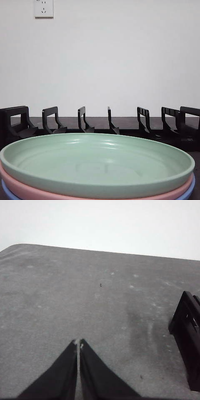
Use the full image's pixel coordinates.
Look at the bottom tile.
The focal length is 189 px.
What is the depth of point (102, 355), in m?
0.279
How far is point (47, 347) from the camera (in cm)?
28.8
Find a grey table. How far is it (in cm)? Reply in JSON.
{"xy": [46, 296], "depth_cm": 41.8}
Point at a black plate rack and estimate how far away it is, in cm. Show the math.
Pixel: (192, 338)
Edge pixels: (188, 291), (188, 384)
Span in pixels = 384 − 291 = 93 px
Real span ≈ 13.3 cm
Depth = focal length × real span / span in pixels = 189 × 13.3 / 93 = 27.0 cm
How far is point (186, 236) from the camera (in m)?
0.647
